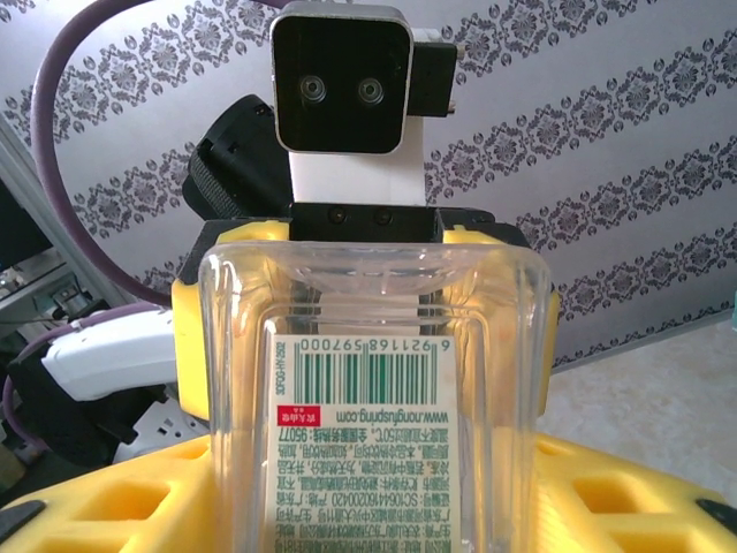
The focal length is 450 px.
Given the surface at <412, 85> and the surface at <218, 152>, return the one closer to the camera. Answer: surface at <412, 85>
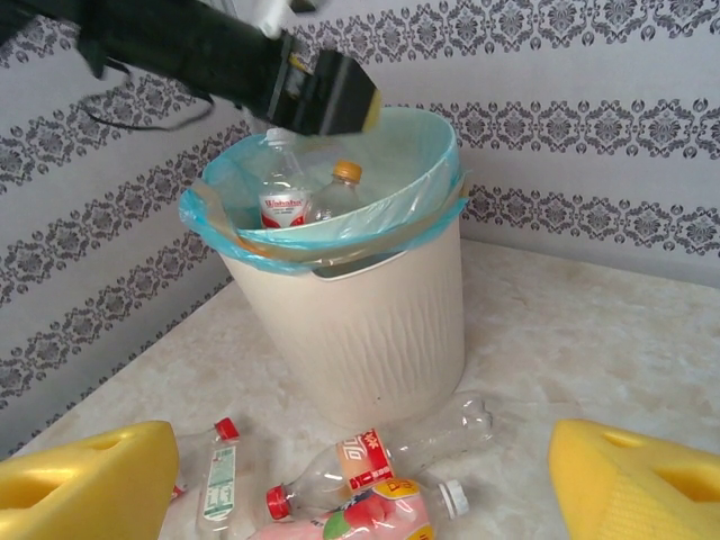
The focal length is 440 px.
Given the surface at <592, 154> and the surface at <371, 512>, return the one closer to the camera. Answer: surface at <371, 512>
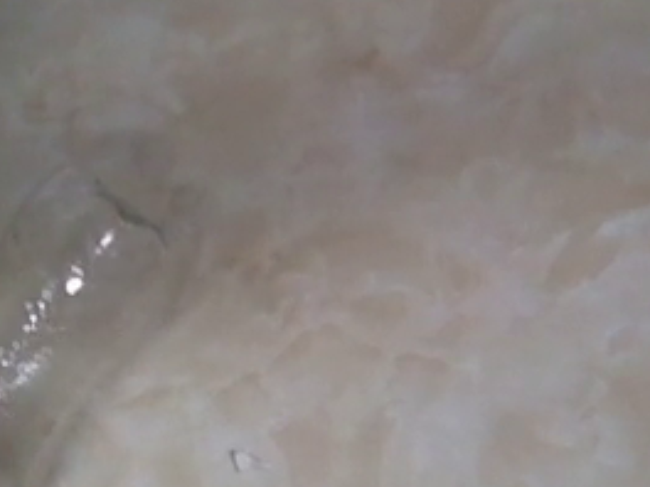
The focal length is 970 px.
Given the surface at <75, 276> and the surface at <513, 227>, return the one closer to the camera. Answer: surface at <513, 227>
